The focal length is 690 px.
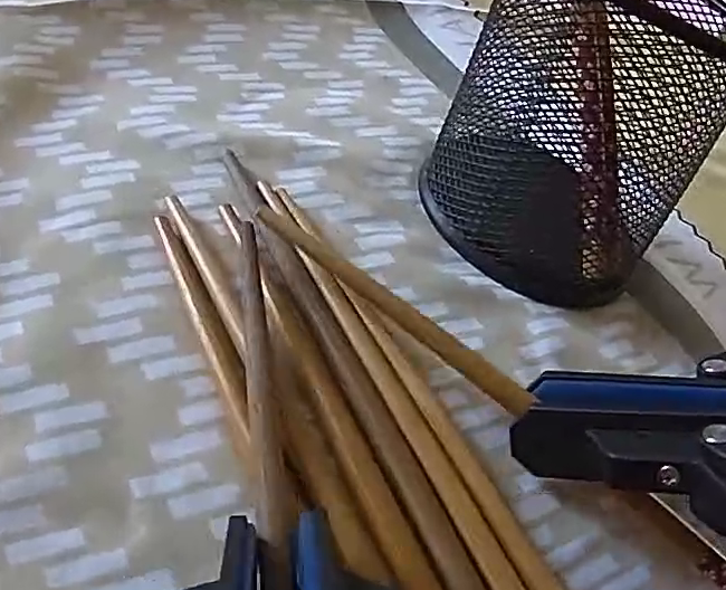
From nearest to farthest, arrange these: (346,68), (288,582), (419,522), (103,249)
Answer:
1. (288,582)
2. (419,522)
3. (103,249)
4. (346,68)

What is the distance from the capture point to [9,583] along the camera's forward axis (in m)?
0.11

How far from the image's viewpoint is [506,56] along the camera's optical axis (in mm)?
180

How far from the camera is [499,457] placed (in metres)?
0.16

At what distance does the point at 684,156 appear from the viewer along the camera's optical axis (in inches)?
6.92

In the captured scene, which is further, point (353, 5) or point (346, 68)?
point (353, 5)

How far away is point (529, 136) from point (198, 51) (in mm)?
140

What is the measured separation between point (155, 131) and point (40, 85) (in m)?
0.05

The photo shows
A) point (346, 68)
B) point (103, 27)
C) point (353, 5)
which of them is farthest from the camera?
point (353, 5)

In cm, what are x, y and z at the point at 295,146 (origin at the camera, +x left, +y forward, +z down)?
(2.2, 22.6, -4.9)

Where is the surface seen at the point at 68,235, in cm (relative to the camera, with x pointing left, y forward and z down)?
(7.8, 17.2, -1.7)

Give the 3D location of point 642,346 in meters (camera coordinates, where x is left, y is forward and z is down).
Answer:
(-0.090, 0.207, 0.015)

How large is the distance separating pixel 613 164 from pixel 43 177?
16.1 cm

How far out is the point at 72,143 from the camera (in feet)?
0.65

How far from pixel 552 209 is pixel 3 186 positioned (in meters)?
0.16

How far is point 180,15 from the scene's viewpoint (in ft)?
0.86

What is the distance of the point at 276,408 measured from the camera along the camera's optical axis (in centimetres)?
14.8

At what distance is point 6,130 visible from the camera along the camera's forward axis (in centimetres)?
19.3

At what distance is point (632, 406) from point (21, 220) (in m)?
0.16

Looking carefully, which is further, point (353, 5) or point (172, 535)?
point (353, 5)

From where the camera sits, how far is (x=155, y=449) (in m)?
0.14

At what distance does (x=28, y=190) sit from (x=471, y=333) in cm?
13.2

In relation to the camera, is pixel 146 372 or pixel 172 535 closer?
pixel 172 535
